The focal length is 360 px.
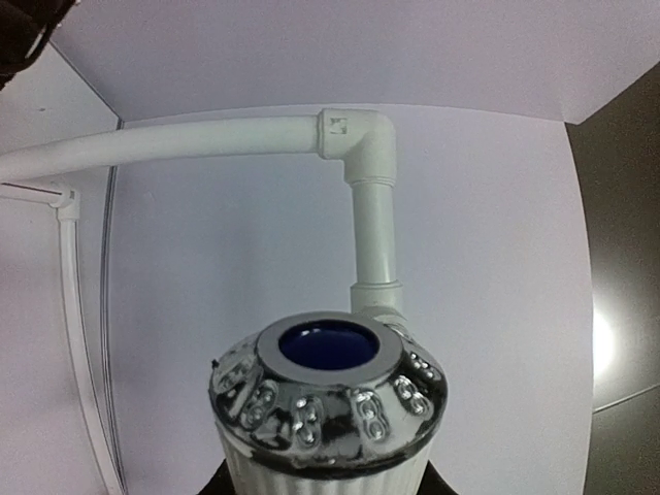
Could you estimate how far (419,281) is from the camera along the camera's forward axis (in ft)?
1.867

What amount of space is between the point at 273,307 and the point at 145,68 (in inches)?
16.99

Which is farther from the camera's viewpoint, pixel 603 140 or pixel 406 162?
pixel 603 140

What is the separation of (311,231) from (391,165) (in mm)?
392

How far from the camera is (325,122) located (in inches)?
7.25

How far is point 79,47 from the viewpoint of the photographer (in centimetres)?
37.3

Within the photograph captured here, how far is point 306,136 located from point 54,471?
0.491 meters

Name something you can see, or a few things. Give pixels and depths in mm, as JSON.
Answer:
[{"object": "white faucet", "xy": [325, 411], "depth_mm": 47}]

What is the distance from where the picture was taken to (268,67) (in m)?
0.499

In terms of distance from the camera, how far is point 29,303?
322 millimetres

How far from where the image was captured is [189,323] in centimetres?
54.4

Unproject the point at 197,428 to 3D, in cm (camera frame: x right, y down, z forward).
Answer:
(-20.8, 30.1, 51.7)

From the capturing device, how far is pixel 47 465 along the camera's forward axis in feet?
0.953

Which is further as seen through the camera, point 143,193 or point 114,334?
point 143,193

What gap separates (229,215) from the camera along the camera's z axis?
0.573 meters

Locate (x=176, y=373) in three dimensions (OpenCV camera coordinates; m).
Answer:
(-0.240, 0.208, 0.530)

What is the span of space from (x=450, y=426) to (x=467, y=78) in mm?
596

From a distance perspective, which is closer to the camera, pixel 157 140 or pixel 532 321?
pixel 157 140
